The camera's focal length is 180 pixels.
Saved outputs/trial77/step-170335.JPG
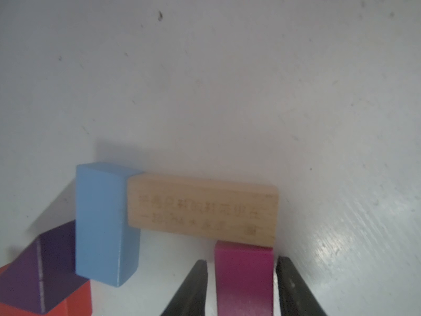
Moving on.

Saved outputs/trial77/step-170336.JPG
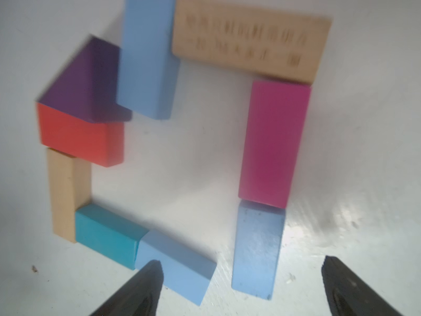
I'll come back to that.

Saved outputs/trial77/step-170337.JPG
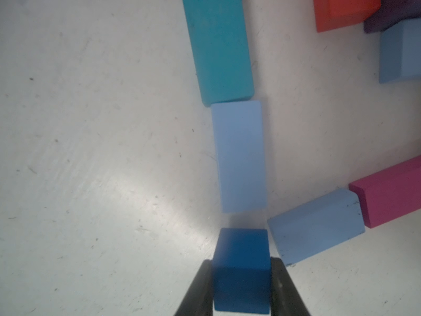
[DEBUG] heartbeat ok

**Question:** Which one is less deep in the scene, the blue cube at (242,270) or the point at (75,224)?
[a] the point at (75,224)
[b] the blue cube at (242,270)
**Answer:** b

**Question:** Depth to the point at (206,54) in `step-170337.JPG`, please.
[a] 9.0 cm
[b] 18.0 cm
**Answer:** a

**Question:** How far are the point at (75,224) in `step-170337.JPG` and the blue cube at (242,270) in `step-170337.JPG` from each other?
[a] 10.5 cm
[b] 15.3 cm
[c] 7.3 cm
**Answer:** a

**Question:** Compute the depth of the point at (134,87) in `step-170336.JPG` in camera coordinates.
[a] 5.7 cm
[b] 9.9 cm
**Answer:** b

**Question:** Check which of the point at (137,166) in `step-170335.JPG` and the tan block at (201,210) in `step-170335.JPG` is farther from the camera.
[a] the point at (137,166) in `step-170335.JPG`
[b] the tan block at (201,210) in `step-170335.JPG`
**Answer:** a

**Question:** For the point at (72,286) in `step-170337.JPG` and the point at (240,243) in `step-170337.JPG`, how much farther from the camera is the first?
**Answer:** 2.8 cm

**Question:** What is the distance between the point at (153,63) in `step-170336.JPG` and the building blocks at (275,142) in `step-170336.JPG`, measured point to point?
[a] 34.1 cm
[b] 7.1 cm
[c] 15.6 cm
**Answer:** b

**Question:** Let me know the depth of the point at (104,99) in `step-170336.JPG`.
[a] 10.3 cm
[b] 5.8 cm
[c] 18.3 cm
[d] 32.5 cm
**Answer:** a

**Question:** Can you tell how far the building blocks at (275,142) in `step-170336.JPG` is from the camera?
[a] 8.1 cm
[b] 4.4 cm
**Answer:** a

